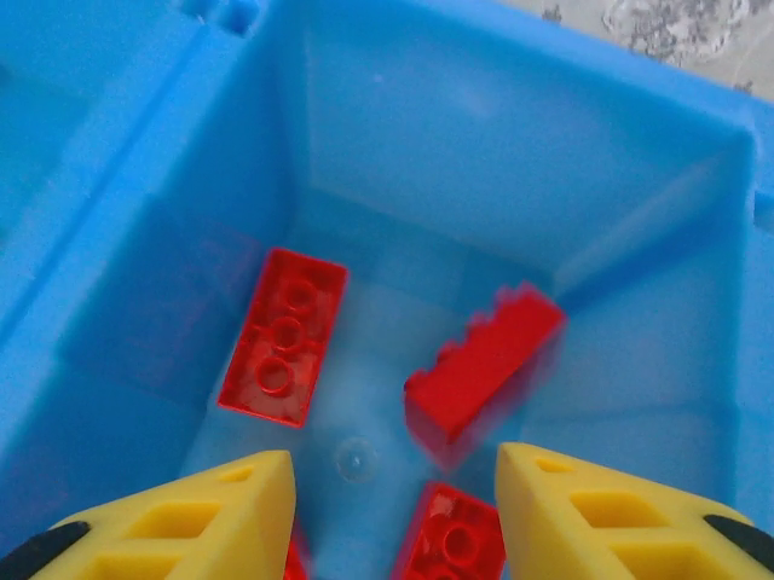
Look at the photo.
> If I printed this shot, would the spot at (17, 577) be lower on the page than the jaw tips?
yes
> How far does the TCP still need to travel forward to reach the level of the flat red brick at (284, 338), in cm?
approximately 8.4 centimetres
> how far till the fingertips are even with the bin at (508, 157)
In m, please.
approximately 0.100 metres
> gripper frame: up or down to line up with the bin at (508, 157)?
up
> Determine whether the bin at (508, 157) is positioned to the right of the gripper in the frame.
yes
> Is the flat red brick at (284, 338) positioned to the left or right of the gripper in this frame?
left
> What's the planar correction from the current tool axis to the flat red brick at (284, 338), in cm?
left 4.0 centimetres, down 2.1 centimetres
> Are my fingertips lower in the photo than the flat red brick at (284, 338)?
yes
